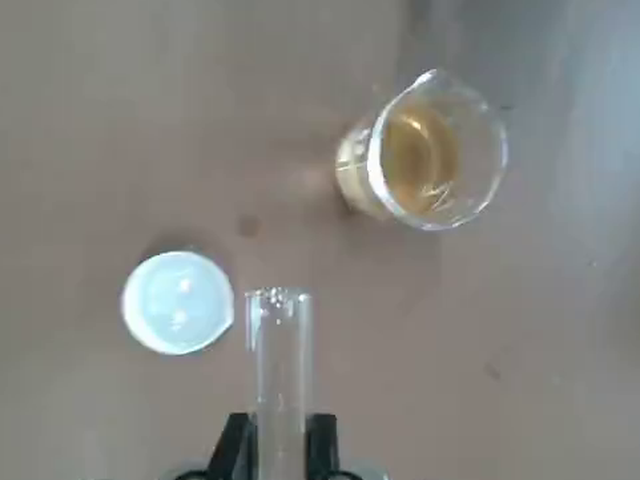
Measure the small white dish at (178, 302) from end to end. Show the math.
Actual size ~ 7.0 cm
Endpoints: (121, 303), (233, 303)
Size in pixels = 233 - 121 = 112 px
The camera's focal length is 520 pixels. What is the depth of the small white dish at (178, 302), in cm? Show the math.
Distance from the camera = focal length * actual size / size in pixels = 520 * 7.0 / 112 = 32.5 cm
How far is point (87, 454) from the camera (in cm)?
35.4
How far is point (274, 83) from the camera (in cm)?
34.4
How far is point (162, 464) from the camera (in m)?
0.366
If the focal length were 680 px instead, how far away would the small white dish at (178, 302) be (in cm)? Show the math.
Distance from the camera = focal length * actual size / size in pixels = 680 * 7.0 / 112 = 42.5 cm
